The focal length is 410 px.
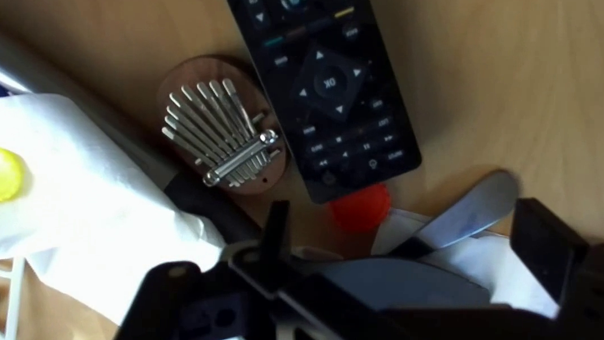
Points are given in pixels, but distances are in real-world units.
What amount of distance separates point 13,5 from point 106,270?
0.134 meters

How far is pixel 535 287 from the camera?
0.730 ft

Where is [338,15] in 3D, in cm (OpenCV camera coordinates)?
(1.5, -6.4, 17.0)

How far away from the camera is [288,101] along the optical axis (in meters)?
0.180

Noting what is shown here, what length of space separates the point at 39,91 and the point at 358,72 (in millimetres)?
138

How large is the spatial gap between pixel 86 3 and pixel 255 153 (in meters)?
0.105

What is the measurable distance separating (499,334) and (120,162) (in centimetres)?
15.8

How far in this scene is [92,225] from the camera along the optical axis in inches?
7.84

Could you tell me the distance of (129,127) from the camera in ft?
0.666

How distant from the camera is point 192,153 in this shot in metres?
0.195

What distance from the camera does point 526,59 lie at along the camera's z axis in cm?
19.5

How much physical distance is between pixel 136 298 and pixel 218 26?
0.448ft

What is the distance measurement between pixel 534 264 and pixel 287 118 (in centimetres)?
11.1

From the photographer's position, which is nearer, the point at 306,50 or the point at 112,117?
the point at 306,50

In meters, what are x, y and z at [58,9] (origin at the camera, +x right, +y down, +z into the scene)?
(-0.113, -0.075, 0.199)

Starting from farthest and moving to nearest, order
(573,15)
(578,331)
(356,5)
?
(573,15) > (356,5) > (578,331)

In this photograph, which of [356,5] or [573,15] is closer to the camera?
[356,5]

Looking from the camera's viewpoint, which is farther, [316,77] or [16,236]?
[16,236]

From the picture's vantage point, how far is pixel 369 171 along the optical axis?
7.39 inches

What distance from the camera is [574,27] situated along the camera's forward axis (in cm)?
19.0

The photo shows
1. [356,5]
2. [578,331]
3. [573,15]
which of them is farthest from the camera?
[573,15]

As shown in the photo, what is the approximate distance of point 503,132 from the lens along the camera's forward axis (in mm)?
205

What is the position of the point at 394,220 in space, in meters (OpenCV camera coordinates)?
(0.049, 0.027, 0.218)
